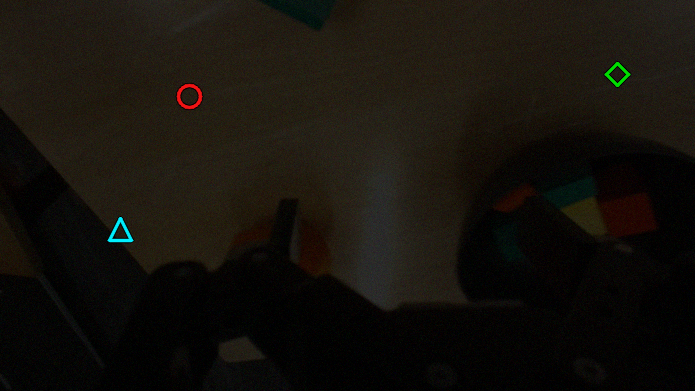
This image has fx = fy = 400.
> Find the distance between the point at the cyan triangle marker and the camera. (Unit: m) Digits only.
0.382
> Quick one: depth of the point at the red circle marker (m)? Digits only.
0.289
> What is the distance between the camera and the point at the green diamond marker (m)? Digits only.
0.252
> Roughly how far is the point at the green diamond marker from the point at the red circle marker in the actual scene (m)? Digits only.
0.288
